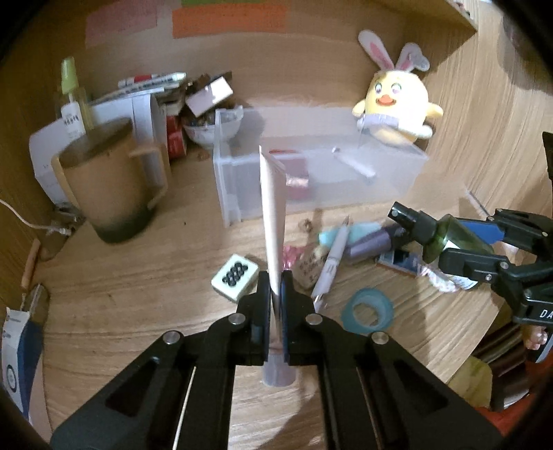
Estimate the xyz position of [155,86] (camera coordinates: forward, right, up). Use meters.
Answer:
(0.201, -0.159, 0.181)

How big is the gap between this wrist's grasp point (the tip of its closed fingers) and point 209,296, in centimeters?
6.9

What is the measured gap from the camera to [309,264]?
0.571 feet

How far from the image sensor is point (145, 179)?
0.636 feet

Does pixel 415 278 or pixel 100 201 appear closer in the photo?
pixel 100 201

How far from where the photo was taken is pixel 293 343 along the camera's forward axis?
2.70 inches

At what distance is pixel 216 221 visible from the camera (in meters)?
0.225

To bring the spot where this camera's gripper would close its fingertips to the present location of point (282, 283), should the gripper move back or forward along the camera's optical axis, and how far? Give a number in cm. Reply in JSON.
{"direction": "back", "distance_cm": 2.4}

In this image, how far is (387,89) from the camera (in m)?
0.328

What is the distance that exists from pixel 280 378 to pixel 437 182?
1.363 ft

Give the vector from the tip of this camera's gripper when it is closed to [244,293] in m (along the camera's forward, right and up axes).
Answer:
(0.029, -0.024, -0.019)

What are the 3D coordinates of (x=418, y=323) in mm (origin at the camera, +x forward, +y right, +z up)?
(144, 128, -89)

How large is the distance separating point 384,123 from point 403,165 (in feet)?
0.597

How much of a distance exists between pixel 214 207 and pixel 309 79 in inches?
13.68

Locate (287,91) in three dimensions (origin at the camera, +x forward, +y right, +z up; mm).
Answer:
(382, 24, 275)

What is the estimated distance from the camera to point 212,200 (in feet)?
0.815

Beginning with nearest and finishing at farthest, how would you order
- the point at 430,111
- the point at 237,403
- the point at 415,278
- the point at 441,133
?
1. the point at 237,403
2. the point at 415,278
3. the point at 430,111
4. the point at 441,133

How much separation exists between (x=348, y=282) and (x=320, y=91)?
16.25 inches

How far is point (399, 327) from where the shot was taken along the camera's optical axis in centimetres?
14.4

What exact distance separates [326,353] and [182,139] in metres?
0.331

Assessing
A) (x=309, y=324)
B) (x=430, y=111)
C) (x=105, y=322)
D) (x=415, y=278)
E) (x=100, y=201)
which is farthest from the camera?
(x=430, y=111)

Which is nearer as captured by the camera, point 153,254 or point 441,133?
point 153,254

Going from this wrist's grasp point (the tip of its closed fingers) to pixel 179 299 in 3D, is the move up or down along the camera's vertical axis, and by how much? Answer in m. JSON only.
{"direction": "down", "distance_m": 0.029}

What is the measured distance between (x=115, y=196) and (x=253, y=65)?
1.112 feet

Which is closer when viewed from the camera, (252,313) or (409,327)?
(252,313)

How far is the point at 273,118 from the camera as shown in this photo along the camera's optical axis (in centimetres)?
29.7

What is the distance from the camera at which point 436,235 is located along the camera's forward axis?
0.386ft
